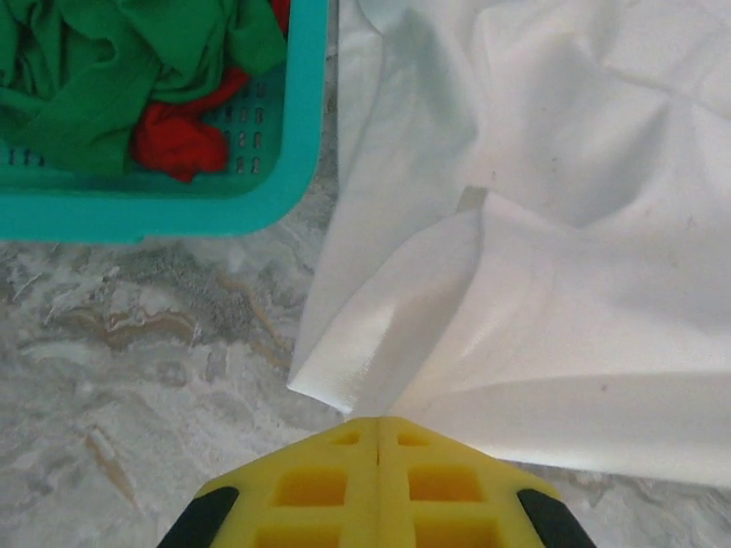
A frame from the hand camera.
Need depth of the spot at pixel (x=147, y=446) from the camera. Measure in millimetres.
256 mm

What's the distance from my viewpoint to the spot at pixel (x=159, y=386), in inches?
10.1 in

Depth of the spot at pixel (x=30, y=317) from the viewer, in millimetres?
260 mm

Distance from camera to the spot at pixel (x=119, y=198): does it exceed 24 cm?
No

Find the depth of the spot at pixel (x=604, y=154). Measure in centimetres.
25.4 cm

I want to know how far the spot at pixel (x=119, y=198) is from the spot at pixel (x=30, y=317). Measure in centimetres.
16.0 cm

